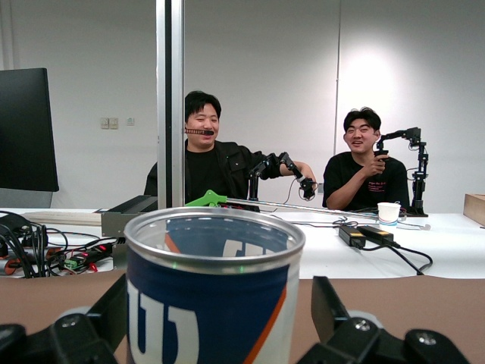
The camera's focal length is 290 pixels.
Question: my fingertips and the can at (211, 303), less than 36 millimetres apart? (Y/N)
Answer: N.

